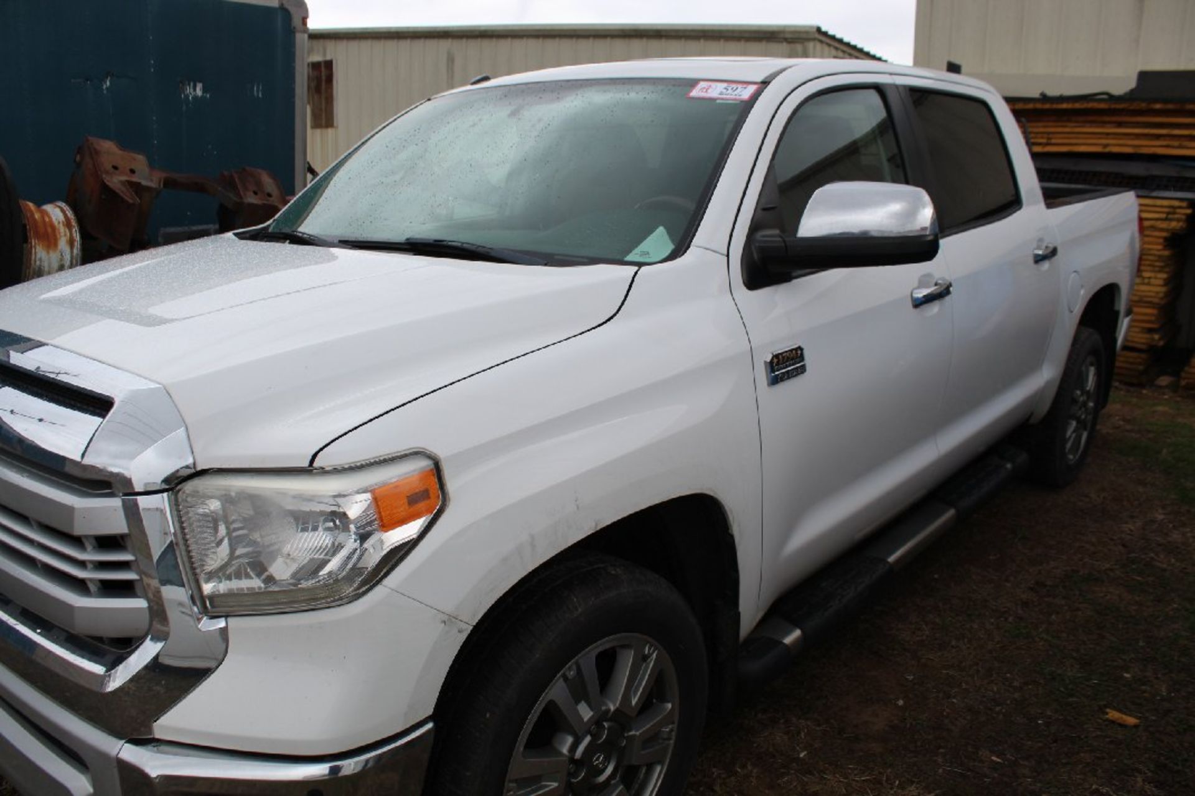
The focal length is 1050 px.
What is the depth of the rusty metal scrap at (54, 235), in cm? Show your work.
Endpoints: (25, 200), (25, 280)
Physical size: about 37.0 cm
Size in the image = 280 - 200 = 80 px
Depth = focal length * physical size / size in the image = 1050 * 37.0 / 80 = 485.6 cm
